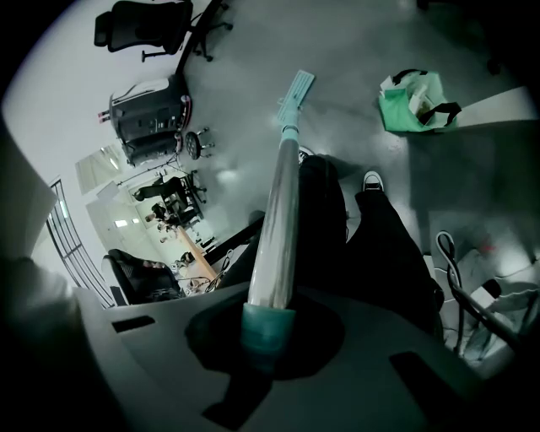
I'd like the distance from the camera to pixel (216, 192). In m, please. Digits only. 1.84
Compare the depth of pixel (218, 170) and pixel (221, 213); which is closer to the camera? pixel (218, 170)
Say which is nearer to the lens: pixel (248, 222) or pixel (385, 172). pixel (385, 172)
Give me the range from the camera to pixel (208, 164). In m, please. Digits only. 1.62
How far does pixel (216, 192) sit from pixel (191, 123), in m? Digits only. 1.11
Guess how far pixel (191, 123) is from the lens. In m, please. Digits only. 1.43
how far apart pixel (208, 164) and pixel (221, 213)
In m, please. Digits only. 0.82
